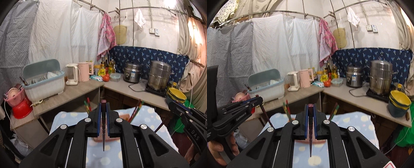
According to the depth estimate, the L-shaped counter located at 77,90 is 763 millimetres from the camera.
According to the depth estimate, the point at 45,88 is 513 millimetres from the camera.
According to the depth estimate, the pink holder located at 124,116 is 369 millimetres from the camera.
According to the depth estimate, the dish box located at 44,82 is 487 millimetres from the camera.
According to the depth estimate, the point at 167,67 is 646 millimetres from the camera.
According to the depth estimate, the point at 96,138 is 339 millimetres from the camera.
